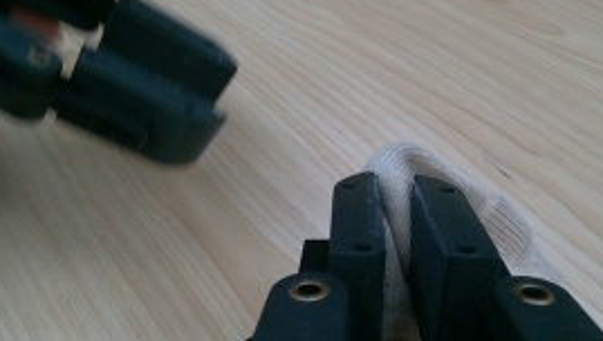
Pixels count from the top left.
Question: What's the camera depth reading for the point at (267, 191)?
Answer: ~20.4 cm

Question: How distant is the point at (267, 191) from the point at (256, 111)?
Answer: ~5.0 cm

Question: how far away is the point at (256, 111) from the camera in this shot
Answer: ~23.7 cm

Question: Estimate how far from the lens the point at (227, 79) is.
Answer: ~17.0 cm

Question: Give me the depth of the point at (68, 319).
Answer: ~17.1 cm

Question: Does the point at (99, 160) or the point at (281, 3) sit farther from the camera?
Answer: the point at (281, 3)

